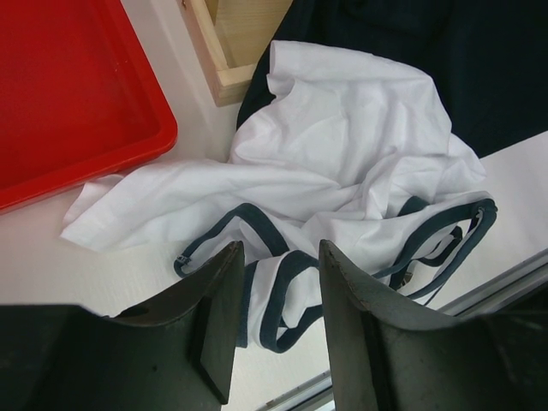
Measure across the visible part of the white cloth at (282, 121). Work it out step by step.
True span: about 15.2 cm
Edges: (274, 225), (289, 42)
Span in the image = sqrt((289 - 274)^2 + (225 - 42)^2) = 184 px
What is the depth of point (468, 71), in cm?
32.4
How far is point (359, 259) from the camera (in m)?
0.297
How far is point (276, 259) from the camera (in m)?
0.249
